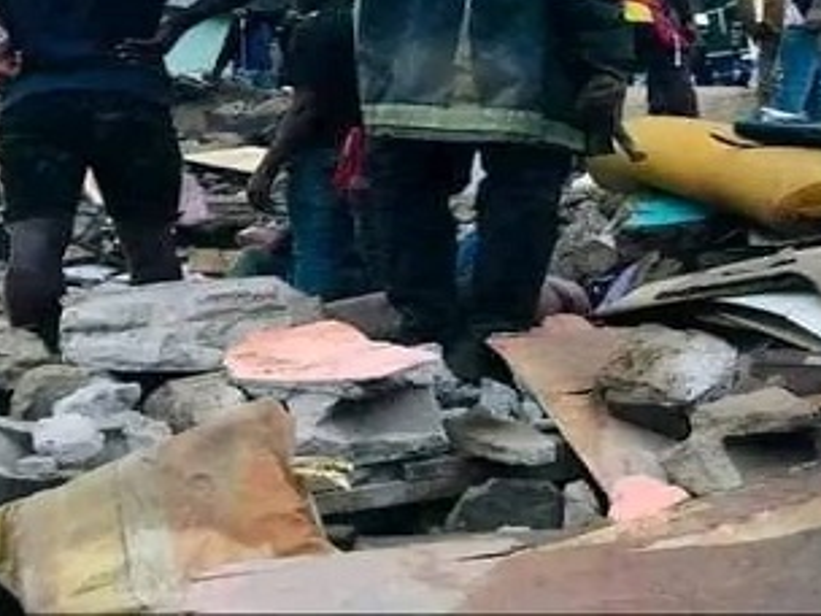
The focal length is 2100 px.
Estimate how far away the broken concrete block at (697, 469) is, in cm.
358.4
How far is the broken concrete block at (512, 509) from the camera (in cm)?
360.9
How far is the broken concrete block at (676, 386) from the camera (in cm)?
402.7
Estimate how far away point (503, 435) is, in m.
3.778
